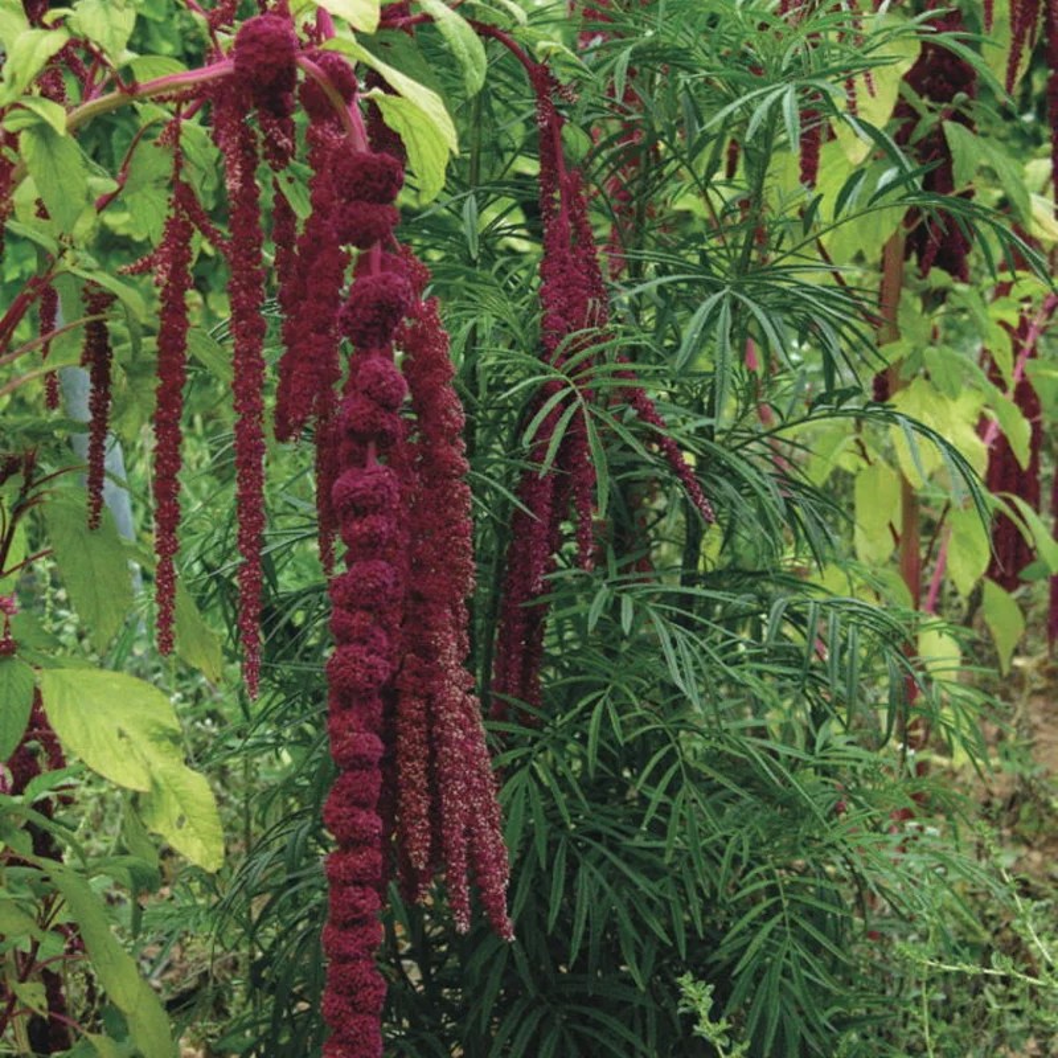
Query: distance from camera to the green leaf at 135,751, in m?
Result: 1.403 m
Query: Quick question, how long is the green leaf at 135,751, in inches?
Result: 6.3 in
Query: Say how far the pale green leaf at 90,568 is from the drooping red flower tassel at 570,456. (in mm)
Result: 355 mm
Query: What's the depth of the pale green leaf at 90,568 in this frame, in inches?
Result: 61.1 in
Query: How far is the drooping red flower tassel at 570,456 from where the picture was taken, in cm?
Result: 147.2 cm
